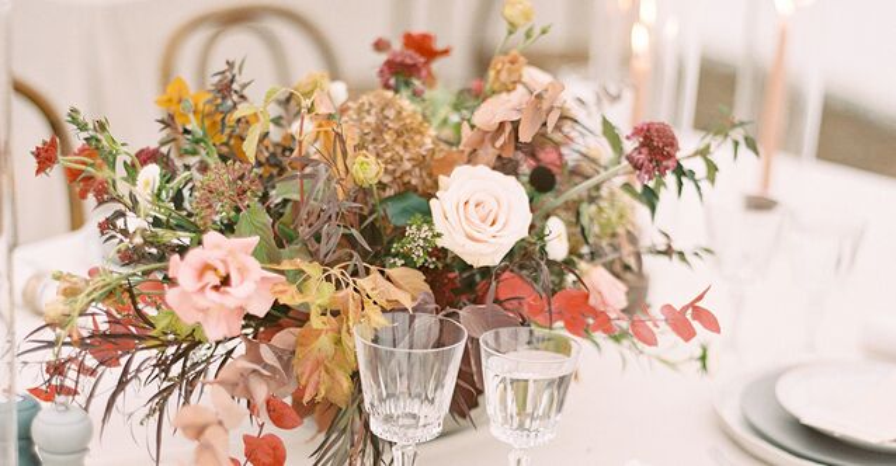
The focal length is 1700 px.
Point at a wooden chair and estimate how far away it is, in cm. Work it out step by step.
Location: (62, 142)
Opposite edges: (18, 79), (83, 223)
Span in the image = sqrt((83 - 18)^2 + (223 - 79)^2) = 158 px
Actual span ≈ 22.5 cm
Depth = focal length * actual span / span in the image = 1700 * 22.5 / 158 = 242.1 cm
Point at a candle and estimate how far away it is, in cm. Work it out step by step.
Location: (639, 70)
Opposite edges: (634, 127), (641, 23)
Span in the image = sqrt((641 - 634)^2 + (127 - 23)^2) = 104 px
Actual span ≈ 12.9 cm
Depth = focal length * actual span / span in the image = 1700 * 12.9 / 104 = 210.9 cm
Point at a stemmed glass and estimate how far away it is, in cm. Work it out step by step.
Location: (742, 244)
Opposite edges: (735, 353), (747, 197)
Span in the image = sqrt((747 - 735)^2 + (353 - 197)^2) = 156 px
Actual span ≈ 15.9 cm
Depth = focal length * actual span / span in the image = 1700 * 15.9 / 156 = 173.3 cm
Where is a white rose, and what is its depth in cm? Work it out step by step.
Location: (481, 214)
Opposite edges: (444, 177), (511, 247)
Span in the image = sqrt((511 - 444)^2 + (247 - 177)^2) = 97 px
Actual span ≈ 7.9 cm
Depth = focal length * actual span / span in the image = 1700 * 7.9 / 97 = 138.5 cm
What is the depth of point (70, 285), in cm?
130.7
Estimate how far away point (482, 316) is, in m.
1.382
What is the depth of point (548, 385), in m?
1.301
